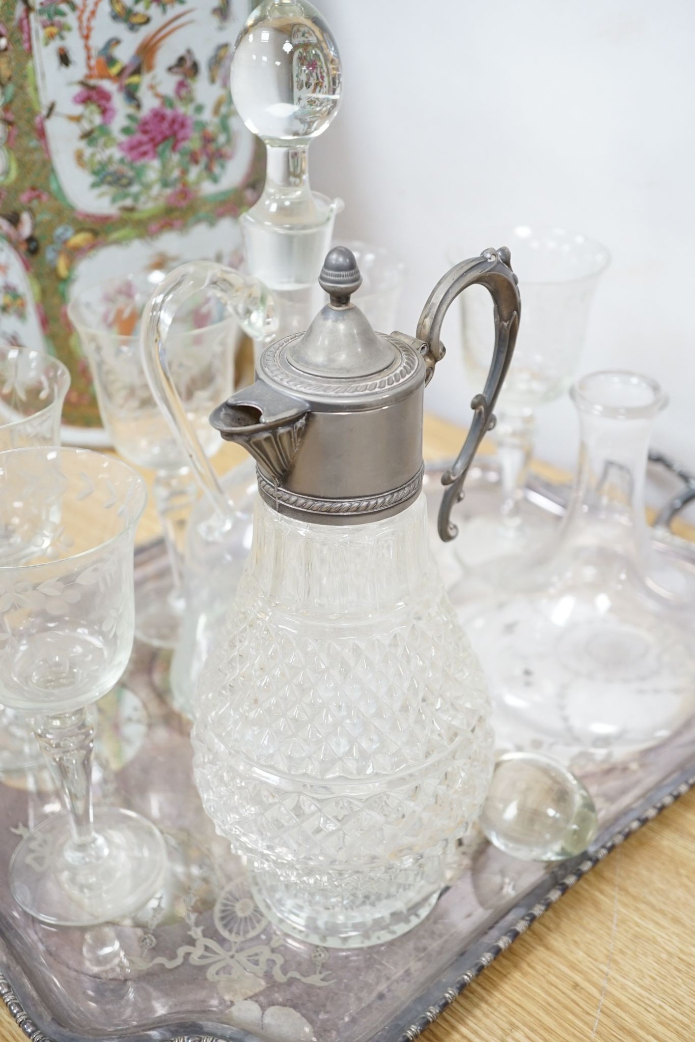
- The metal lid of jug — depth?
- 54.9cm
- How much distance separates the camera from the glass stopper at pixel (538,810)?
- 67.0cm
- Which has the larger depth value, pixel (306,633) or pixel (636,797)?
- Pixel (636,797)
- Say which is more distant from the camera: pixel (301,641) or pixel (432,126).
- Pixel (432,126)
- Let me check the distance from the glass stopper at pixel (538,810) to the metal lid of jug at pixel (361,401).
- 21.5cm
